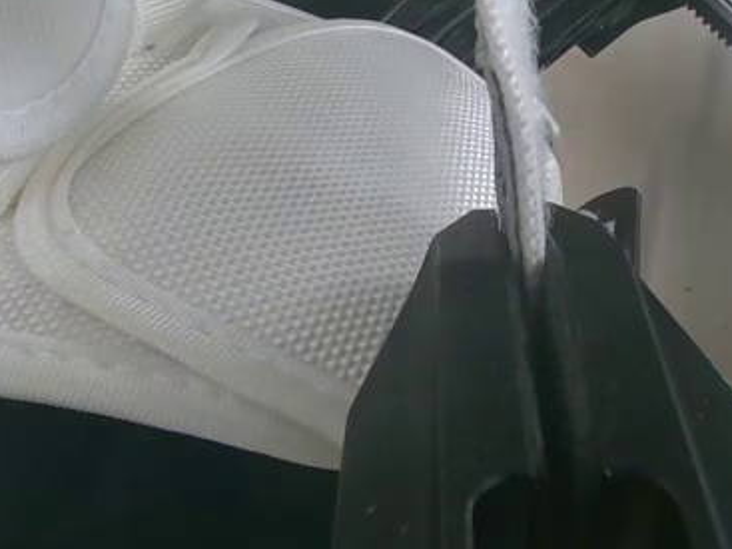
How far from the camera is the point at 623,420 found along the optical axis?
0.197 ft

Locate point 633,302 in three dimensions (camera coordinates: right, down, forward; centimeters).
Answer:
(2.4, 0.2, 6.8)

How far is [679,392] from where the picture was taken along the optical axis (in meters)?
0.062

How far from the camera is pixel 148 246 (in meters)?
0.105

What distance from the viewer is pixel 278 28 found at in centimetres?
13.5

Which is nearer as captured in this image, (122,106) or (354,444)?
(354,444)

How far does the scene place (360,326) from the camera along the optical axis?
100mm

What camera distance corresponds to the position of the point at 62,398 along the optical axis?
0.099m

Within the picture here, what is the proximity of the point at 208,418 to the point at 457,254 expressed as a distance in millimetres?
37

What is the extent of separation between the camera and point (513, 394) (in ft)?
0.203

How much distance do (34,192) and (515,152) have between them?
0.231ft

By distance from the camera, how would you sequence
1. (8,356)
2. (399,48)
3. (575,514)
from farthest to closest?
1. (399,48)
2. (8,356)
3. (575,514)

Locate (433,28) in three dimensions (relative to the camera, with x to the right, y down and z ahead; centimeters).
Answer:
(1.5, -5.3, 16.7)

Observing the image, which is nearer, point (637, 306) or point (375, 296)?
point (637, 306)

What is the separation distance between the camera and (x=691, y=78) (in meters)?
0.293

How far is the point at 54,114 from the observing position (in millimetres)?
114

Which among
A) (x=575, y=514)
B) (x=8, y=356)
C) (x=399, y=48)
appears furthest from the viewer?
(x=399, y=48)

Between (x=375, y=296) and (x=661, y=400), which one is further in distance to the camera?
(x=375, y=296)

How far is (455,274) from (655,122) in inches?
8.90

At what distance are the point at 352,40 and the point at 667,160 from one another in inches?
6.50

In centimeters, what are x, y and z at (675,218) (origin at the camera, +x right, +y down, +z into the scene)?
(10.3, -1.8, 25.2)

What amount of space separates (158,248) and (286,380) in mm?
26

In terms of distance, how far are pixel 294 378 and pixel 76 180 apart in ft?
0.149
